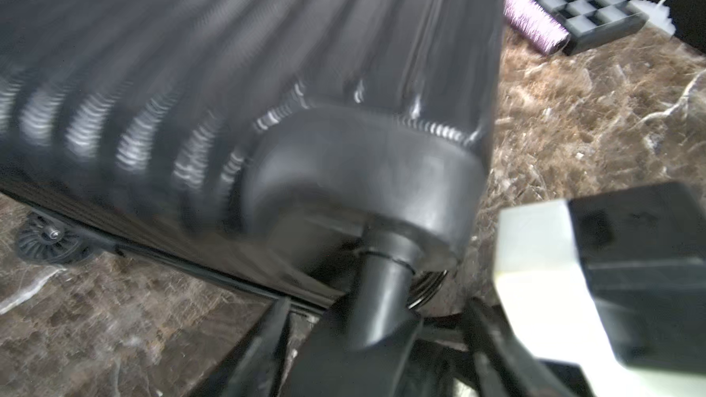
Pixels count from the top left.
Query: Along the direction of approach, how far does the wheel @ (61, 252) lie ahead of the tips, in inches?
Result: 5.2
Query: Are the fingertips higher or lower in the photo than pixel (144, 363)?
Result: higher
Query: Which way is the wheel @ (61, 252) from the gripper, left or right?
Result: left
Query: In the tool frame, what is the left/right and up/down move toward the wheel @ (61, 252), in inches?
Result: left 12.2, down 4.2
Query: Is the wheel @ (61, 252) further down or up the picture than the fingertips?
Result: up
